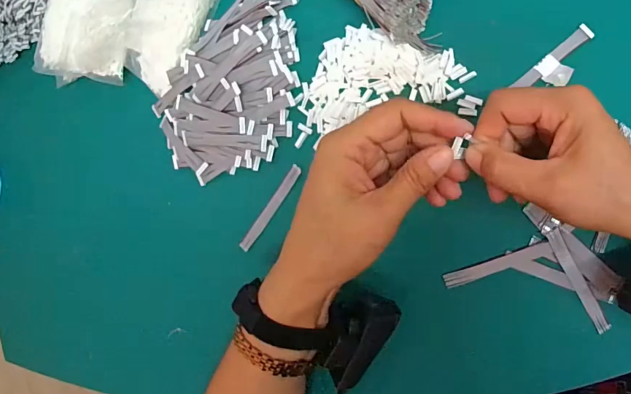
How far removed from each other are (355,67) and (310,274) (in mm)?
179

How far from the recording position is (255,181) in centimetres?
38.8

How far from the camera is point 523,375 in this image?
0.990 feet

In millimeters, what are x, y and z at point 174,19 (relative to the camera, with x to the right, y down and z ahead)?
(-146, -165, 404)

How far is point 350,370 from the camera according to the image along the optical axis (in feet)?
1.006

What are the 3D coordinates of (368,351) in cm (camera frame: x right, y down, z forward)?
(3.2, 10.9, 30.0)

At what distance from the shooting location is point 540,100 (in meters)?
0.206

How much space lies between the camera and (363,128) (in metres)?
0.241

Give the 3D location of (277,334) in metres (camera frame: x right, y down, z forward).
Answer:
(-0.027, 0.090, 0.283)

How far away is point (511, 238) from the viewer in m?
0.297

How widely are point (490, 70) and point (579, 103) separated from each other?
0.123 meters

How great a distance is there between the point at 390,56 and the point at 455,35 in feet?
0.178

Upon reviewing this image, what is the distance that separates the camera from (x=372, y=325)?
289 millimetres

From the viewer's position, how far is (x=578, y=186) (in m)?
0.195

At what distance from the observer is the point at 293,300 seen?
261 mm
